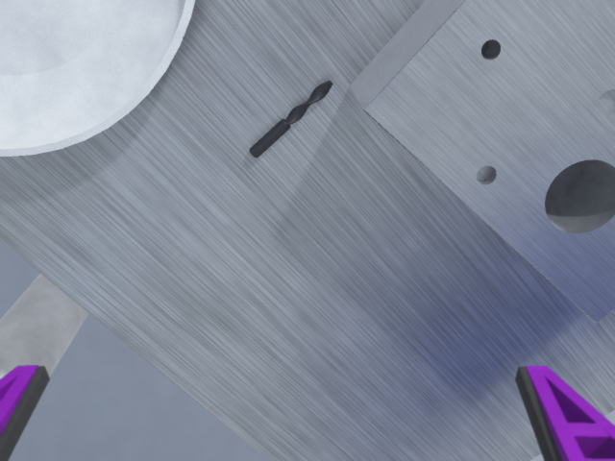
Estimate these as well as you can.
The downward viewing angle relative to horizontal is 66°.
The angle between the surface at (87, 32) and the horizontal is 0°.
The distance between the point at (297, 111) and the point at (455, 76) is 11.2 cm.
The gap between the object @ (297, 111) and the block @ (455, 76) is 1.1 cm.
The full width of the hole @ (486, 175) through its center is 1.1 cm.
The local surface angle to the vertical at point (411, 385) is 90°.
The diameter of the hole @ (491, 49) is 1.0 cm.
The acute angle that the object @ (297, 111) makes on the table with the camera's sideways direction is 42°.
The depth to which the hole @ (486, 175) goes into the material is 0.7 cm.
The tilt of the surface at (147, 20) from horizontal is 22°.
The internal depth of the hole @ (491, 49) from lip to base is 1.9 cm.
